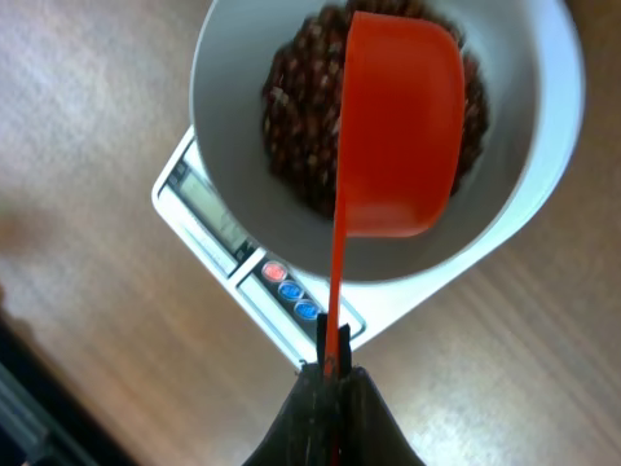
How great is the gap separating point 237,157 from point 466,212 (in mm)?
92

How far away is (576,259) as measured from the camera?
7.84 inches

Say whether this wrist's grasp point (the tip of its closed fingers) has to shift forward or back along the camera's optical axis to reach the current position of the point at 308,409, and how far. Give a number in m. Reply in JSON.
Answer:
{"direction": "back", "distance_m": 0.024}

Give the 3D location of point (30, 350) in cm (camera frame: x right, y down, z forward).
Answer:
(-24.4, 10.2, 38.3)

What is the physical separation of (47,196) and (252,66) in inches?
9.24

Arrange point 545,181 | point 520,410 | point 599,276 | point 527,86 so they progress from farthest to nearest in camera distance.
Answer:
1. point 520,410
2. point 599,276
3. point 545,181
4. point 527,86

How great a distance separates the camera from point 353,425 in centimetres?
6.6

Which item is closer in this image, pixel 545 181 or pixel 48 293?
pixel 545 181

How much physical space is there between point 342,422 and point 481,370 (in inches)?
7.53

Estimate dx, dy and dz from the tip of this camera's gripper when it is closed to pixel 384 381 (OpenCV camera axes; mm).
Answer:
(39, 57, 163)

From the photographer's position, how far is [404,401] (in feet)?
0.84

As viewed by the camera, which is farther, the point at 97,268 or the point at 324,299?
the point at 97,268

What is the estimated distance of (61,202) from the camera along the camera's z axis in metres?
0.32

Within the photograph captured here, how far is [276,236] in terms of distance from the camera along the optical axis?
168 millimetres

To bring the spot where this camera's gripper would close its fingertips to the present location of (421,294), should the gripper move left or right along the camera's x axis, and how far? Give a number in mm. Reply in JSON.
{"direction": "right", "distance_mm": 50}

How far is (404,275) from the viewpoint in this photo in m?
0.14

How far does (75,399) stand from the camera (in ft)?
1.24

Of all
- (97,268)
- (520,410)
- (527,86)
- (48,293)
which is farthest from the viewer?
(48,293)

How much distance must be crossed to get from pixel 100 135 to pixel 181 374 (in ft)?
0.59

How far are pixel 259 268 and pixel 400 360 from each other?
3.97 inches

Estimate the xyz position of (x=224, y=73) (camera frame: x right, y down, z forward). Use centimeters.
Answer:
(-3.2, -6.1, 16.2)

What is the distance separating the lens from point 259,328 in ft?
0.93

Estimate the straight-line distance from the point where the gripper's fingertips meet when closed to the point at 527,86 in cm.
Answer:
10.8

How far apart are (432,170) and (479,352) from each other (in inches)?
6.73

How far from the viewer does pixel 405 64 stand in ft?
0.31

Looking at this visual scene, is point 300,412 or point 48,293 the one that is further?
point 48,293

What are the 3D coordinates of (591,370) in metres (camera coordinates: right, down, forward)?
(0.149, 0.073, 0.210)
